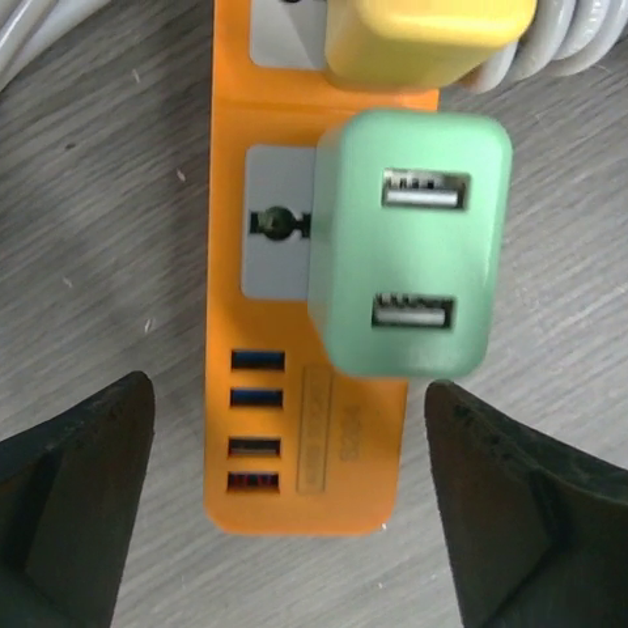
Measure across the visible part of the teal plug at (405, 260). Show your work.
Real size ≈ 3.8 cm
Opposite edges: (397, 375), (417, 111)
Size in pixels = √((417 − 397)² + (375 − 111)²) = 265 px
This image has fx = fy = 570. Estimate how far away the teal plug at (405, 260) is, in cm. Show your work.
Distance from the camera = focal length × real size / size in pixels = 570 × 3.8 / 265 = 8.2 cm
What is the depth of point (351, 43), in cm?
8.9
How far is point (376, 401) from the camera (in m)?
0.14
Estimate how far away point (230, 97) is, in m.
0.12
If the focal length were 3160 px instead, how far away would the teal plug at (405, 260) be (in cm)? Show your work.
Distance from the camera = focal length × real size / size in pixels = 3160 × 3.8 / 265 = 45.3 cm
